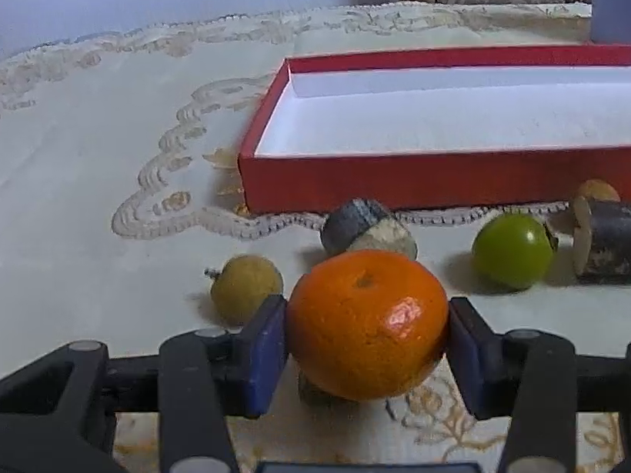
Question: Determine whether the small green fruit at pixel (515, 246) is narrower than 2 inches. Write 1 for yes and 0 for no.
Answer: 1

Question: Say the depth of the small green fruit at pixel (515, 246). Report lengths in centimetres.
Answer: 23.0 centimetres

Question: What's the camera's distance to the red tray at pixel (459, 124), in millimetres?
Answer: 394 millimetres

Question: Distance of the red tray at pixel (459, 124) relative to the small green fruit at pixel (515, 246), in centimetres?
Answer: 17.6 centimetres

